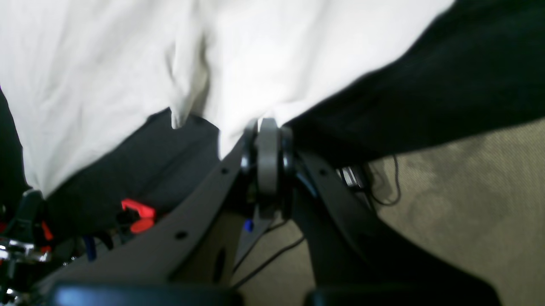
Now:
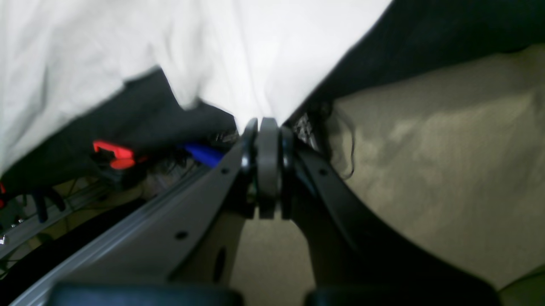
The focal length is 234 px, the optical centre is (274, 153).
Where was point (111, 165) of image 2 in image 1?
[134, 225]
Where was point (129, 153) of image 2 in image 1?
[151, 211]
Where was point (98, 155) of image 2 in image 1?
[125, 214]
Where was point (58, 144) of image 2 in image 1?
[94, 198]
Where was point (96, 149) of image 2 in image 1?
[124, 208]
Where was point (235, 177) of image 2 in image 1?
on the gripper
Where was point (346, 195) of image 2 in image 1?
on the gripper
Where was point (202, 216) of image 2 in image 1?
on the gripper
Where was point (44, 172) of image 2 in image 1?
[87, 222]
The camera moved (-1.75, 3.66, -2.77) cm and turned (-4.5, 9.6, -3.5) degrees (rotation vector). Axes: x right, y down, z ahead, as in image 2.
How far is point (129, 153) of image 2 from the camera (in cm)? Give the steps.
Same point in image 1: (151, 211)
Lens distortion: small
Corrected for the turn = (151, 211) rotated by (4.5, -9.6, 3.5) degrees = (95, 188)
Disparity in y = 188 - 153 = 35 px
Pixels from centre = 188 - 153 = 35 px
Depth = (focal length · move down - pixels from centre · move ahead) / disparity = (234 · 3.66 - 35 · (-2.77)) / 35 = (856.44 - (-96.95)) / 35 = 953.39 / 35 = 27.2 cm
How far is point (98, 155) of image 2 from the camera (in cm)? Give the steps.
Same point in image 1: (125, 214)
Lens distortion: small
Corrected for the turn = (125, 214) rotated by (4.5, -9.6, 3.5) degrees = (63, 190)
Disparity in x = 63 - 98 = -35 px
Pixels from centre = 63 - 274 = -211 px
Depth = (focal length · move right - pixels from centre · move ahead) / disparity = (234 · (-1.75) - (-211) · (-2.77)) / (-35) = (-409.5 - 584.47) / (-35) = -993.97 / (-35) = 28.4 cm
